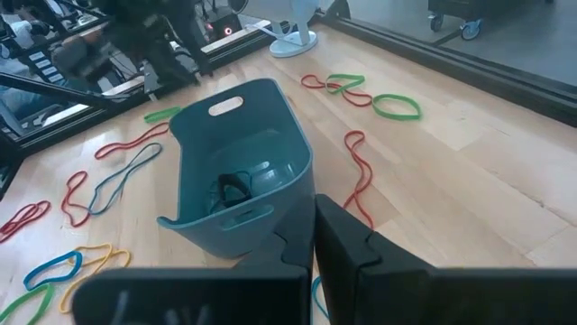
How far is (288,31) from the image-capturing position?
0.663 metres

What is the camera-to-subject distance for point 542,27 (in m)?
1.900

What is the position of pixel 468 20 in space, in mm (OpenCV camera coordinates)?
(1254, -991, 2012)

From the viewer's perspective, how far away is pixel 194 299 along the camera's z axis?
0.034 metres

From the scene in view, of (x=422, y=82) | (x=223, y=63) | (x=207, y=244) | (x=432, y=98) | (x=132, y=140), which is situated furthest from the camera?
(x=223, y=63)

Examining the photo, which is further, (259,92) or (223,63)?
(223,63)

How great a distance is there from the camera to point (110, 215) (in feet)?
1.281

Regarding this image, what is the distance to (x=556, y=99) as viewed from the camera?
0.958ft

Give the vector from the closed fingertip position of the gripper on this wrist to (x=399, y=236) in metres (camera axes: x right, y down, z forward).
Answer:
(0.087, 0.045, 0.145)

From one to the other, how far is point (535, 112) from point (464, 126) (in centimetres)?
7.1

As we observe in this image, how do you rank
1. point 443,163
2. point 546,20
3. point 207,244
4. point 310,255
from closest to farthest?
point 310,255, point 207,244, point 443,163, point 546,20

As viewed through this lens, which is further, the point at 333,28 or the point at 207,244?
the point at 333,28

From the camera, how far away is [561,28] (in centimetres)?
183.5

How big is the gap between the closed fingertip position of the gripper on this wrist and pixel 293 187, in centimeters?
12.0

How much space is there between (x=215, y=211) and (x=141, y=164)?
20.4cm

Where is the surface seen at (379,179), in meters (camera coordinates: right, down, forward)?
(0.095, 0.017, 0.306)

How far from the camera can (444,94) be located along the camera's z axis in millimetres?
376

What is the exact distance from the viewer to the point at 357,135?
0.366 metres

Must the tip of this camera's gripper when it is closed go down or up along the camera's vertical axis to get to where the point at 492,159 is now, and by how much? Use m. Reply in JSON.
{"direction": "up", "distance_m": 0.022}

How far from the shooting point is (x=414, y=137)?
0.335m

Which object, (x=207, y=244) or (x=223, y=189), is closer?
(x=207, y=244)

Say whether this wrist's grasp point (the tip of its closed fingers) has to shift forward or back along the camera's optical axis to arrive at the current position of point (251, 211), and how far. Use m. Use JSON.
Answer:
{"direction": "forward", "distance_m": 0.130}

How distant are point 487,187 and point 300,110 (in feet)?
0.863

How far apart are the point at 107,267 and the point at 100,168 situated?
22.9 cm

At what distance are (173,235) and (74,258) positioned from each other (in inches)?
5.16

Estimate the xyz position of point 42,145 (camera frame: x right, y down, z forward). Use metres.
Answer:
(-0.521, -0.037, 0.615)

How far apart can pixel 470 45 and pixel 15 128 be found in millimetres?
2401
